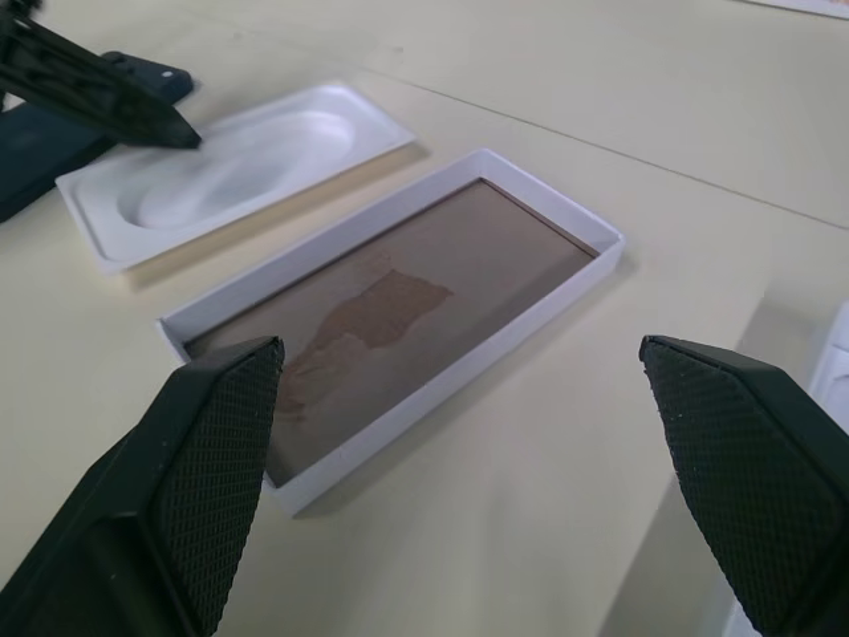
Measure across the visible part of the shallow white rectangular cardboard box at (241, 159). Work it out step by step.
Real span ≈ 17.3 cm
Endpoints: (79, 228), (373, 104)
Span in the image = sqrt((373 - 79)^2 + (228 - 104)^2) = 319 px
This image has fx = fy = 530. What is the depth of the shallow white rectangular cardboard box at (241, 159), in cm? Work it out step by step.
Depth = focal length * real span / span in the image = 530 * 17.3 / 319 = 28.7 cm
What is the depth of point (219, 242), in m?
0.25
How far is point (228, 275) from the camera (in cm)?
24.2
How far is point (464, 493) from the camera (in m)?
0.17
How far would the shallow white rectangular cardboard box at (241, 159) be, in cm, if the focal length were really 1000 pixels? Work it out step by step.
Depth = focal length * real span / span in the image = 1000 * 17.3 / 319 = 54.2 cm
